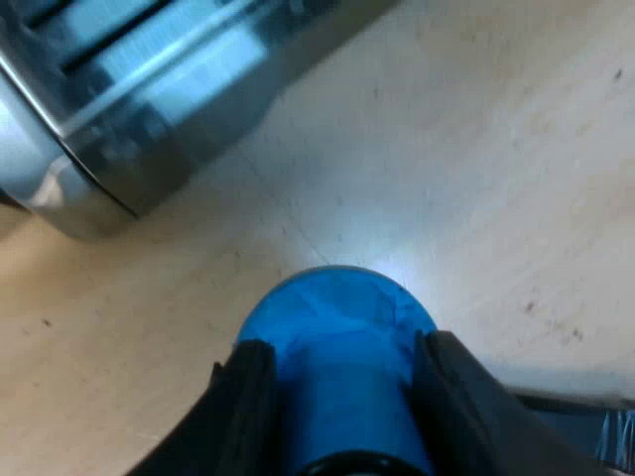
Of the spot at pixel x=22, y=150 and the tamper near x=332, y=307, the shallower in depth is the tamper near x=332, y=307.
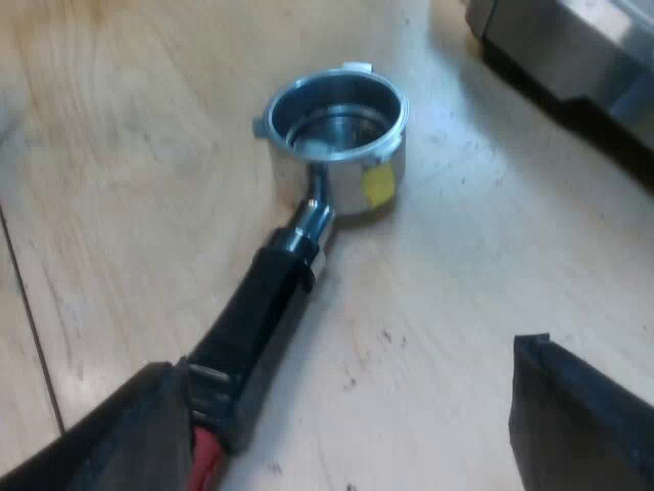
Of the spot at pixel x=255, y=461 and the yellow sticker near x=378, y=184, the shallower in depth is the spot at pixel x=255, y=461.
